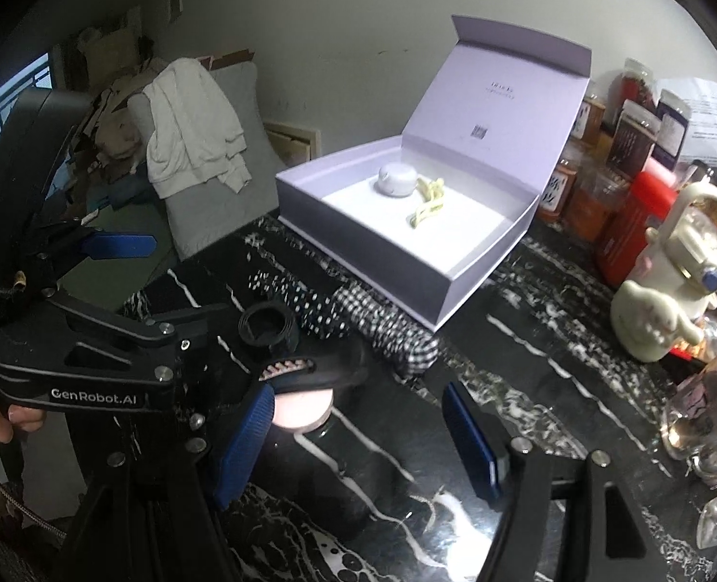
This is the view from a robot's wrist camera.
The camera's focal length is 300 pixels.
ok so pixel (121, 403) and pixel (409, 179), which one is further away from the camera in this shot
pixel (409, 179)
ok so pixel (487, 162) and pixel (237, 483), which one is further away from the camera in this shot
pixel (487, 162)
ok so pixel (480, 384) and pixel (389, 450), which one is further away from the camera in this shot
pixel (480, 384)
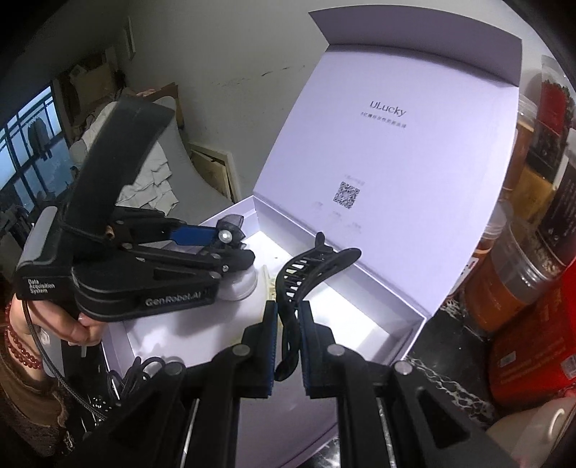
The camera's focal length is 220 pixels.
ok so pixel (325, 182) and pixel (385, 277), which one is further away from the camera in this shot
pixel (325, 182)
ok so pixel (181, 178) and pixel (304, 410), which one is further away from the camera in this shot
pixel (181, 178)
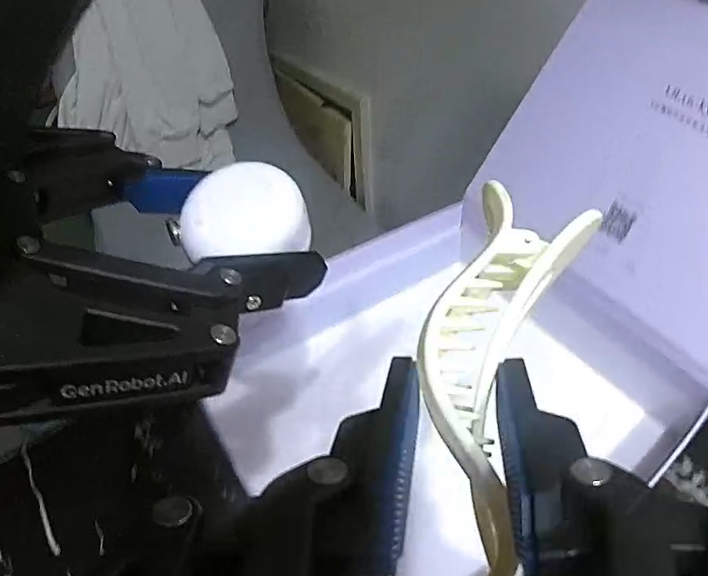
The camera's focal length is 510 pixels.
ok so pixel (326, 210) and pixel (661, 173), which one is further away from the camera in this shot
pixel (326, 210)
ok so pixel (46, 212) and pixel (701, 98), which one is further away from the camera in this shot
pixel (701, 98)
